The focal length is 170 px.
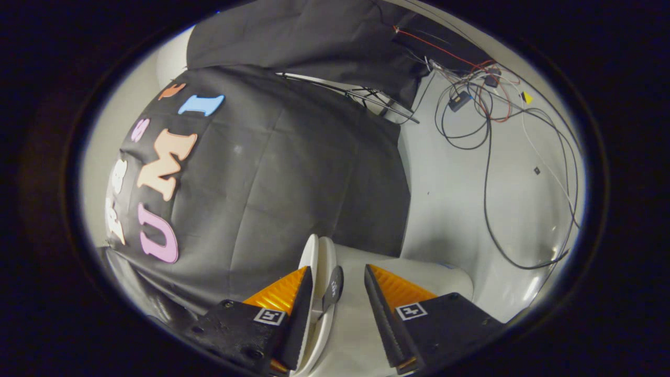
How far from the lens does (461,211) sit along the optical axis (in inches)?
13.04

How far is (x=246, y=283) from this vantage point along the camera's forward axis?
1.581 ft

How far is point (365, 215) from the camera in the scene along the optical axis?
599 mm

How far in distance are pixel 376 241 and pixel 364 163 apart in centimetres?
33.9

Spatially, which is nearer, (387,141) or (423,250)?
(423,250)

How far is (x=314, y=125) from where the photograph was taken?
61.1 cm

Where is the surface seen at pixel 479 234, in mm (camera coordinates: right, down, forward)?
(296, 104, 251)

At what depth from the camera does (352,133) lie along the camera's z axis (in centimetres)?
64.5

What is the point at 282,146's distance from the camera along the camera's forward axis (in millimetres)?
568

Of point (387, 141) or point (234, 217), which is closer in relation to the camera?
point (234, 217)

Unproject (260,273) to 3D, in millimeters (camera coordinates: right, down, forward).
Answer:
(-287, 341, 494)

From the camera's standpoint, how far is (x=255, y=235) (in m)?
0.506

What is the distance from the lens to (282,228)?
1.732 ft

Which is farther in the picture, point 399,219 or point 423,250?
point 399,219

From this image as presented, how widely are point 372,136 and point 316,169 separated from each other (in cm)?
30.4

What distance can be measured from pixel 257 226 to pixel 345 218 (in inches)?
12.16

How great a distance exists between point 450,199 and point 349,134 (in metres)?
0.463

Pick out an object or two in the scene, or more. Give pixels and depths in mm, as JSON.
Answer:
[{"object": "pale grey floor", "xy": [450, 199], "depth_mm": 382}, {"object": "black cloth booth wall", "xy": [293, 173], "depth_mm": 561}]
